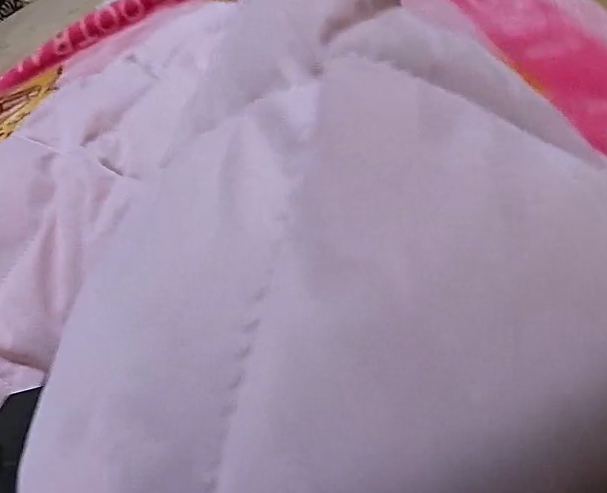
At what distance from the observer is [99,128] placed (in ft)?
0.49

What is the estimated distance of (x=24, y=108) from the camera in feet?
1.71

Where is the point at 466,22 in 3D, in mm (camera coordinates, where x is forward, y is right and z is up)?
(320, 140, 175)

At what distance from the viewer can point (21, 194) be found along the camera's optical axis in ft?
0.44

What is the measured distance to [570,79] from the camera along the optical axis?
24.5 centimetres

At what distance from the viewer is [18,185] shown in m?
0.14

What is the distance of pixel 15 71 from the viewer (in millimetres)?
564

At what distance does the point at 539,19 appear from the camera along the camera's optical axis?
297mm

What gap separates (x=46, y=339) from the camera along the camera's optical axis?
106 mm

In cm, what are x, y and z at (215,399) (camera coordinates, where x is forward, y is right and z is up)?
(6.1, -1.2, -2.1)

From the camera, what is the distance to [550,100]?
0.782 feet

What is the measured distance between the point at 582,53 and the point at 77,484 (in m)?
0.35

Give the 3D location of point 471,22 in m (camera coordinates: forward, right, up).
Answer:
(0.320, 0.143, 0.175)
